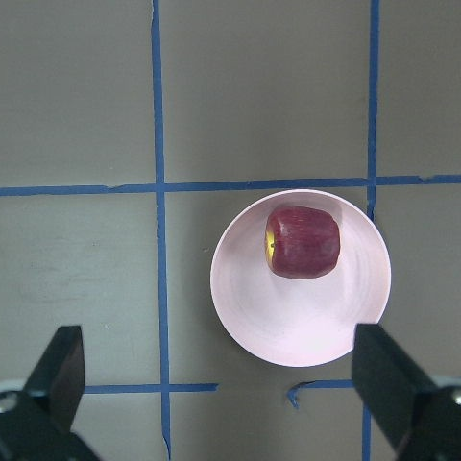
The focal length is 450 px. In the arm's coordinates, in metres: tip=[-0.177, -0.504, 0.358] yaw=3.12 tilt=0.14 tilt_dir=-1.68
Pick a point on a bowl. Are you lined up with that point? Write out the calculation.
Bowl: pixel (293, 322)
Going straight down, the gripper lands at: (198, 242)
Gap right in the image ≈ 0.107 m
Gap up in the image ≈ -0.094 m
Image right, in the arm's axes = (cos(yaw), sin(yaw)) = (cos(3.12), sin(3.12)) = (-1.000, 0.022)
Image up, in the arm's axes = (-sin(yaw), cos(yaw)) = (-0.022, -1.000)
Move = gap right × image right + gap up × image up = 0.107 × (-1.000, 0.022) + (-0.094) × (-0.022, -1.000) = (-0.105, 0.096) m
New position = tip + move = (-0.177, -0.504) + (-0.105, 0.096) = (-0.282, -0.408) m
Distance to move = √((-0.105)² + 0.096²) = 0.142 m
Lined up (within 0.02 m)? 0.142 ≥ 0.02, so no
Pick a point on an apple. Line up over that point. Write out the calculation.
Apple: pixel (302, 235)
Going straight down, the gripper lands at: (198, 242)
Gap right in the image ≈ 0.098 m
Gap up in the image ≈ 0.012 m
Image right, in the arm's axes = (cos(yaw), sin(yaw)) = (cos(3.12), sin(3.12)) = (-1.000, 0.022)
Image up, in the arm's axes = (-sin(yaw), cos(yaw)) = (-0.022, -1.000)
Move = gap right × image right + gap up × image up = 0.098 × (-1.000, 0.022) + 0.012 × (-0.022, -1.000) = (-0.098, -0.010) m
New position = tip + move = (-0.177, -0.504) + (-0.098, -0.010) = (-0.275, -0.514) m
Distance to move = √((-0.098)² + (-0.010)²) = 0.099 m
Lined up before the move (within 0.02 m)? 0.099 ≥ 0.02, so no
